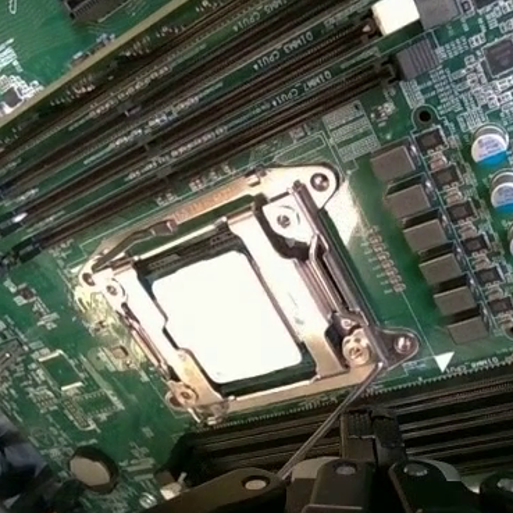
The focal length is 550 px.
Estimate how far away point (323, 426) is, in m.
0.18
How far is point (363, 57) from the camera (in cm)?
13.1
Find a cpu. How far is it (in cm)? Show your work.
Pixel: (230, 320)
Endpoints: (190, 264), (253, 375)
Size in the image = sqrt((253 - 190)^2 + (375 - 264)^2) = 128 px
Real size: about 4.2 cm
Distance = focal length * real size / size in the image = 550 * 4.2 / 128 = 18.0 cm
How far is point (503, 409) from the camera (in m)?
0.16
